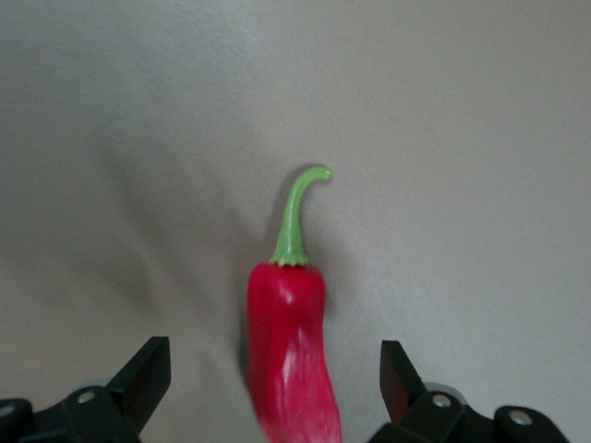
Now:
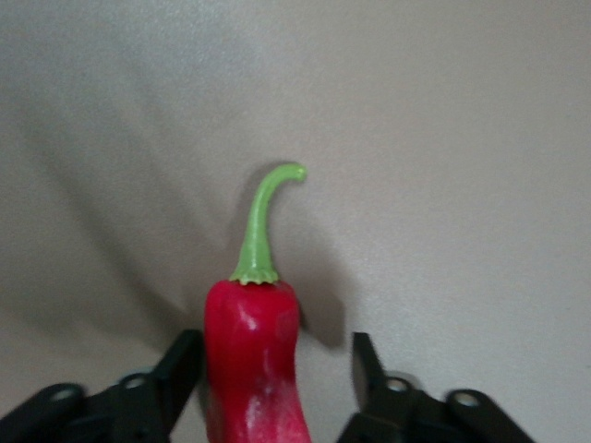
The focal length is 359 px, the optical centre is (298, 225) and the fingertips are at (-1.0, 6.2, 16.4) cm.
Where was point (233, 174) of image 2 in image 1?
[270, 175]
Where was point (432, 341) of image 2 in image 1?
[439, 320]
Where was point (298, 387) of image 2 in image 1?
[325, 349]
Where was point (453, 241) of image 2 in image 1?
[460, 233]
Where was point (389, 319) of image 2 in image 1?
[401, 300]
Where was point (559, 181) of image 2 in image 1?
[555, 181]
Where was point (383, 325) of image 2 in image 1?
[397, 305]
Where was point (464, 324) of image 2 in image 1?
[468, 306]
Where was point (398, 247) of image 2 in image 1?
[410, 238]
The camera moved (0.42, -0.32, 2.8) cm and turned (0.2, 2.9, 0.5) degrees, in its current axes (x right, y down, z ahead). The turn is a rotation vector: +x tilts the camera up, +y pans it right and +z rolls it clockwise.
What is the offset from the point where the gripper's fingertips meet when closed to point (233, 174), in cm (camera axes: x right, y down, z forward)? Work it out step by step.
In image 1: (270, 175)
Lens distortion: small, but the parallax is too slight for a reliable depth
Estimated depth: about 14.5 cm
Right of the camera = (x - centre x) * depth / focal length = (233 - 298) * 14.5 / 359 = -2.6 cm
Down from the camera = (y - centre y) * depth / focal length = (174 - 225) * 14.5 / 359 = -2.1 cm
Offset = (right, down, depth) - fingertips = (-2.6, -2.1, 14.5) - (-1.0, 6.2, 16.4) = (-1.6, -8.3, -1.9) cm
If I closed now, would that point be between the fingertips? no
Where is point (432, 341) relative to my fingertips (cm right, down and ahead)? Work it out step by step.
In image 1: (439, 320)
Lens distortion: small
Corrected for the turn = (439, 320) rotated by (-0.2, -2.9, -0.5) degrees = (419, 318)
Parallax in y = 318 - 341 = -23 px
Pixels from centre = 318 - 225 = 93 px
Depth = (focal length * move down - pixels from centre * move ahead) / parallax = (359 * (-0.32) - 93 * 2.8) / (-23) = (-114.88 - 260.4) / (-23) = -375.28 / (-23) = 16.3 cm
Right of the camera = (x - centre x) * depth / focal length = (432 - 298) * 16.3 / 359 = 6.1 cm
Down from the camera = (y - centre y) * depth / focal length = (341 - 225) * 16.3 / 359 = 5.3 cm
Offset = (right, down, depth) - fingertips = (6.1, 5.3, 16.3) - (-1.0, 6.2, 16.4) = (7.1, -0.9, -0.1) cm
If I closed now, would that point be between the fingertips? no
